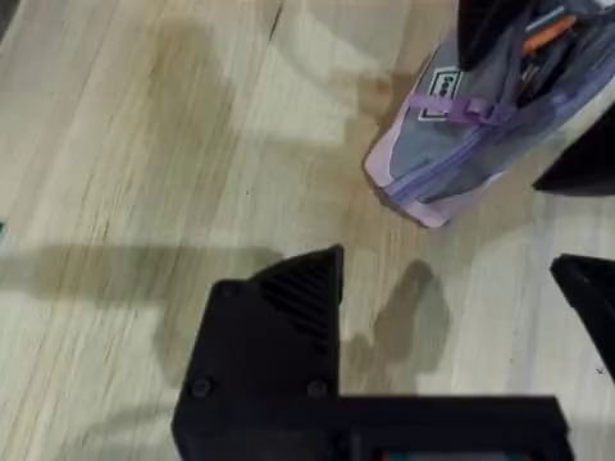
closer to camera (the surface at (565, 307) vs the small white label at (447, 94)): The small white label at (447, 94).
viewer distance to the surface at (352, 368): 0.30m.
depth to the surface at (578, 273): 0.19m.
nearest pick (the surface at (610, 246), the surface at (527, 136)): The surface at (527, 136).
the surface at (492, 24) distance from viewpoint: 0.25m.
the surface at (578, 273) / the surface at (527, 136) distance: 0.11m.
3D dist the small white label at (447, 94) to the surface at (420, 194): 0.06m.
range to the surface at (420, 194): 0.29m.
